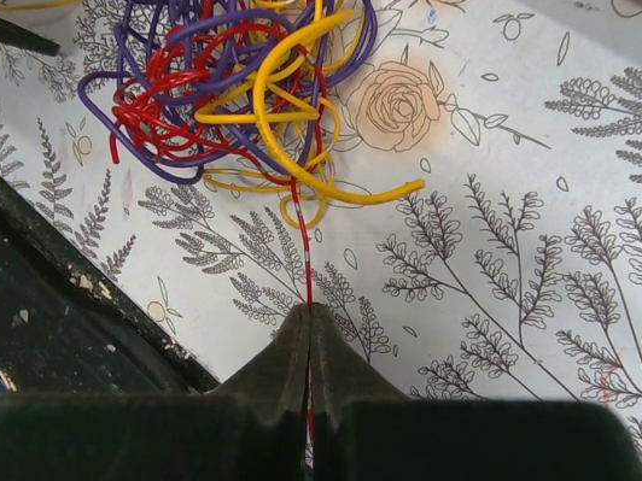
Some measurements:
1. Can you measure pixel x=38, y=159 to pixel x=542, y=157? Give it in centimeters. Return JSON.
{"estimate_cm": 19.3}
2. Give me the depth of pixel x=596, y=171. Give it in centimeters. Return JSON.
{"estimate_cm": 12.7}
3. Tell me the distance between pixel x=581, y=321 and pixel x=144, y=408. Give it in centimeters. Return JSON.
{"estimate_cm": 12.9}
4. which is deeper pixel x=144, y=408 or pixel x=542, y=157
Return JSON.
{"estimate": "pixel x=542, y=157"}
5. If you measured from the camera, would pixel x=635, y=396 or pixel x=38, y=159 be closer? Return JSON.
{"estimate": "pixel x=635, y=396"}
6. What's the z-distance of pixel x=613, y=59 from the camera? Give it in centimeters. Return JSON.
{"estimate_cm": 12.4}
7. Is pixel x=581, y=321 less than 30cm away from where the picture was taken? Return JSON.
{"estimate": true}
